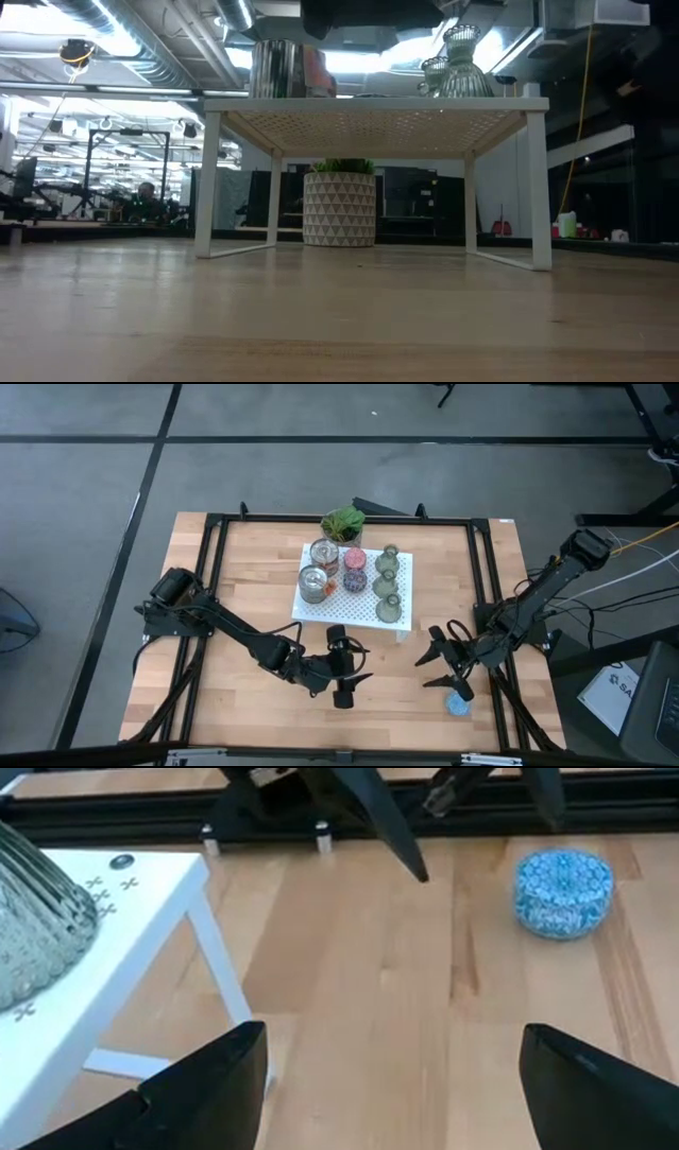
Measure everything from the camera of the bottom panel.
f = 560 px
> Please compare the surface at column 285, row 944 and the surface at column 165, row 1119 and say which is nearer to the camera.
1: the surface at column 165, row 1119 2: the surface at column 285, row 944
1
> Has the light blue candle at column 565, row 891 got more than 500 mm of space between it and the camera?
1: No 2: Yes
1
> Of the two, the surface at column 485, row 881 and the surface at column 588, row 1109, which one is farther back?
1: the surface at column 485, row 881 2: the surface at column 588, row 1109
1
